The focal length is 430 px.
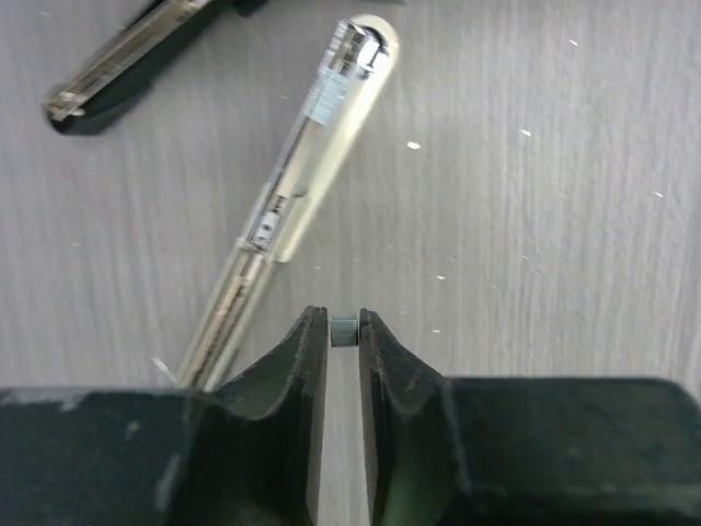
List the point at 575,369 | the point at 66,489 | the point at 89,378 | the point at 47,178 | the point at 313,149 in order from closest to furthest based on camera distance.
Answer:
the point at 66,489
the point at 313,149
the point at 575,369
the point at 47,178
the point at 89,378

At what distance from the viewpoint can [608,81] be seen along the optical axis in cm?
22.4

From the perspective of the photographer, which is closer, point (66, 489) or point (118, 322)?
point (66, 489)

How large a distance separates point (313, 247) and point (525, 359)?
0.149 m

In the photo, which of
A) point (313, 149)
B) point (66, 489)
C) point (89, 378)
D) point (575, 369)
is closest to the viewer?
point (66, 489)

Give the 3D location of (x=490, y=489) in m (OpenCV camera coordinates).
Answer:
(0.010, 0.016, 0.031)

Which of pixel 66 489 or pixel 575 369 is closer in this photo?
pixel 66 489

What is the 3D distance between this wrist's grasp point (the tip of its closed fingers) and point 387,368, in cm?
6.0

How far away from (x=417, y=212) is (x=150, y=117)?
7.32 inches

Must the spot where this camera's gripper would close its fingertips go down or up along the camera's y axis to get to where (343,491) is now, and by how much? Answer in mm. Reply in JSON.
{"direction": "down", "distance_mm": 145}

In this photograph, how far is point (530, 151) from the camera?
0.239m

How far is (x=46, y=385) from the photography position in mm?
348

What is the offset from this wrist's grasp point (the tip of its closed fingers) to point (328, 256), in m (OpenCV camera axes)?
(-0.012, -0.024, 0.126)

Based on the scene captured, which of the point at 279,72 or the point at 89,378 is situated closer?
the point at 279,72

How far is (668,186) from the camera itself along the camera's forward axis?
0.748ft

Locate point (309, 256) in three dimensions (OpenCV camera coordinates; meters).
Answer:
(-0.027, -0.005, 0.279)

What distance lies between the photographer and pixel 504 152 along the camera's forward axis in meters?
0.242

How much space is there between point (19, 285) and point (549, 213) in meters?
0.387

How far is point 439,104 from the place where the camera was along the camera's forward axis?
0.244 meters

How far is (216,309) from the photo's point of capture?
27.7 cm

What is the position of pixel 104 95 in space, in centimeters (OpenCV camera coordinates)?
(-15.0, -10.3, 25.8)

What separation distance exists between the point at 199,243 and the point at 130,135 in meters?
0.086

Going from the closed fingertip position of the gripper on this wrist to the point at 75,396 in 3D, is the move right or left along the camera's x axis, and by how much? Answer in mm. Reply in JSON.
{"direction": "left", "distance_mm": 18}

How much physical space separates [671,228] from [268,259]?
0.226 meters

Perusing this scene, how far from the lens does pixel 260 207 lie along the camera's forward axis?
250 mm

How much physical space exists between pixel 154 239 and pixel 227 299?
0.247 ft

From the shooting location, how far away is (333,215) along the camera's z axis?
27.0 centimetres
